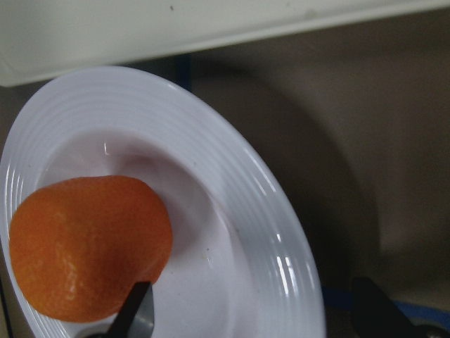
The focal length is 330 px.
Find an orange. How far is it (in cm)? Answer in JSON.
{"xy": [89, 237], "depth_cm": 13.7}
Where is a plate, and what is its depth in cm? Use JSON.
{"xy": [238, 277], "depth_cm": 16.7}
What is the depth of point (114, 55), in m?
0.188
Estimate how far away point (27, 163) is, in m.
0.203
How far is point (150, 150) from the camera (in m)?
0.167
